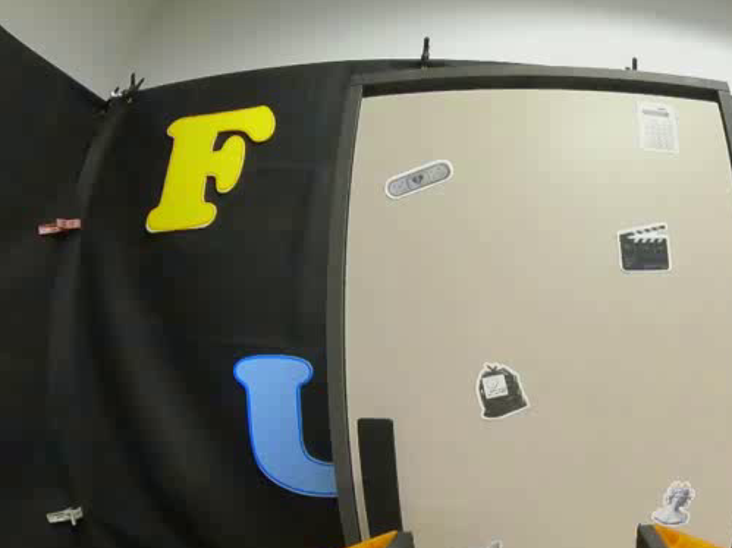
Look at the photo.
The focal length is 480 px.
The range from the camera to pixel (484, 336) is 35.7 cm.
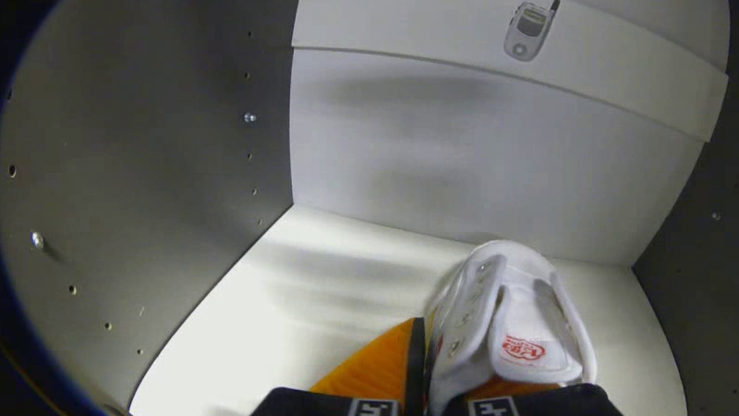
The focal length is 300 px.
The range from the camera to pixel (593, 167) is 17.6 cm.
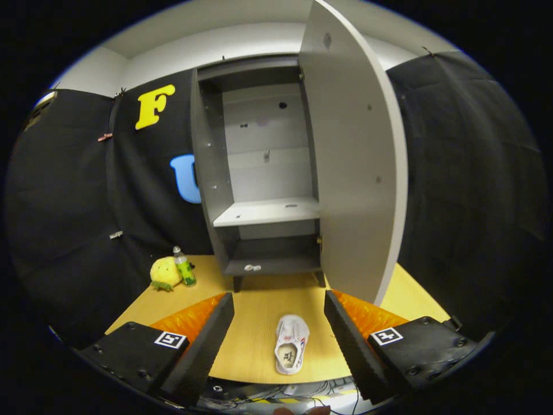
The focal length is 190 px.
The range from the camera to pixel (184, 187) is 89.9 cm.
